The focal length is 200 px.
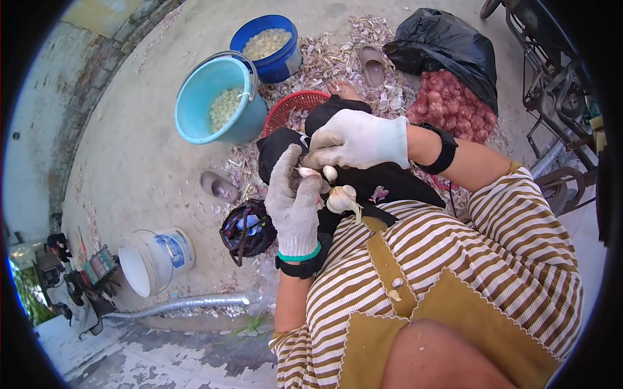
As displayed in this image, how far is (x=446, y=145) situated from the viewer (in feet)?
0.59

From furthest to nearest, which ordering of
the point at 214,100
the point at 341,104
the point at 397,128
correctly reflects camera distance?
the point at 214,100 → the point at 341,104 → the point at 397,128

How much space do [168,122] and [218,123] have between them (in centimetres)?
47.1

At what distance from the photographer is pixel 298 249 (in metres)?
0.27

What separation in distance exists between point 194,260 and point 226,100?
2.748 ft

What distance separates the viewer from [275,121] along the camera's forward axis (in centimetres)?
75.3

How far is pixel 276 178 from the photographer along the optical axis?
0.24 m

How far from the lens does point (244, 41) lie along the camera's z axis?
24.27 inches

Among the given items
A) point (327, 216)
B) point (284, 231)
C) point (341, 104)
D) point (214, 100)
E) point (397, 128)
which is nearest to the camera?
point (397, 128)

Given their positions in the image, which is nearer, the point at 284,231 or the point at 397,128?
the point at 397,128

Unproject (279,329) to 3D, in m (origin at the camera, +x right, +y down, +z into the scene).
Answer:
(-0.048, 0.231, 0.290)

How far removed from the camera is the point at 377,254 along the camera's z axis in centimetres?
22.0

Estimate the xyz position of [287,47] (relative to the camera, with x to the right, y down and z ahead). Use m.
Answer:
(-0.069, -0.515, 0.545)

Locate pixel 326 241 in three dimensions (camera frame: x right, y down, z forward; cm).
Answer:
(3.4, 7.6, 33.7)

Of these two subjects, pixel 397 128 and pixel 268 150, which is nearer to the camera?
pixel 397 128

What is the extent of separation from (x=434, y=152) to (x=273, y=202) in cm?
20.3

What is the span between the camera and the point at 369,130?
196 millimetres

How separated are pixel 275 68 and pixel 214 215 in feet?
2.34

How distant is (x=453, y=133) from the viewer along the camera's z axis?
0.60 meters

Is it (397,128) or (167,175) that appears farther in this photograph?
(167,175)

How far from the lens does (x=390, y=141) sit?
19.1cm

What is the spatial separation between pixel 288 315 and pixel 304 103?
0.71 metres

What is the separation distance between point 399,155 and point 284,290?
25.2 centimetres
